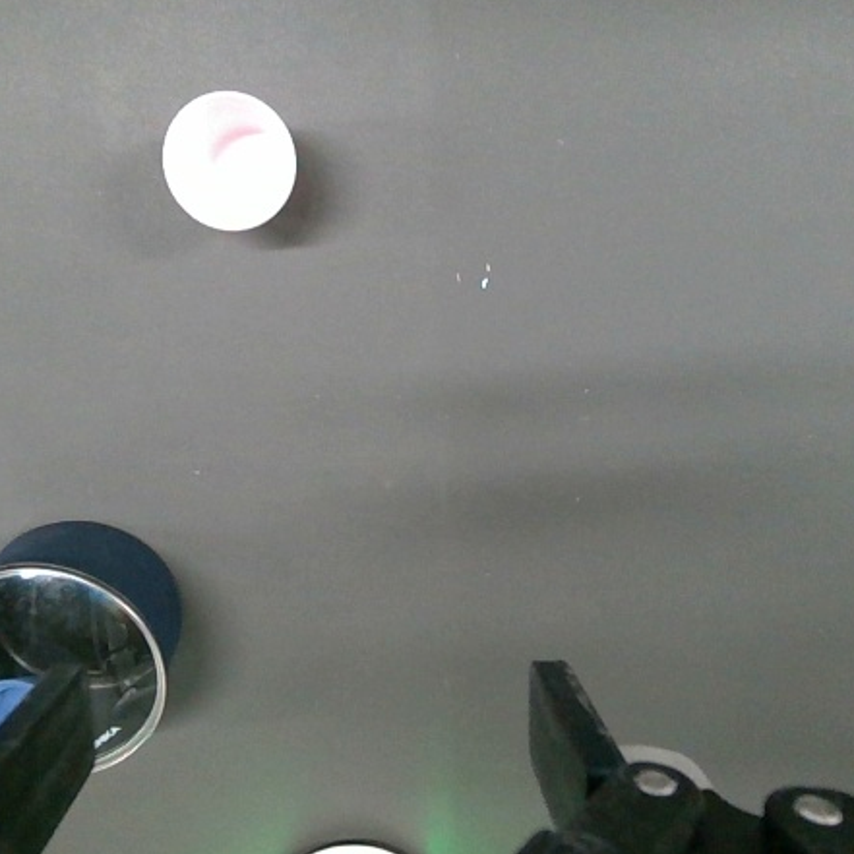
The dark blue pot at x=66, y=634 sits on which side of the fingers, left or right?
Left
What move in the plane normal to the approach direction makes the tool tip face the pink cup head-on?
Left: 7.2 cm, up: 20.3 cm
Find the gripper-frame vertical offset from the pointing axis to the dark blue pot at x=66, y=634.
Down: 11.6 cm
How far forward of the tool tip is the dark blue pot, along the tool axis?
35.9 cm
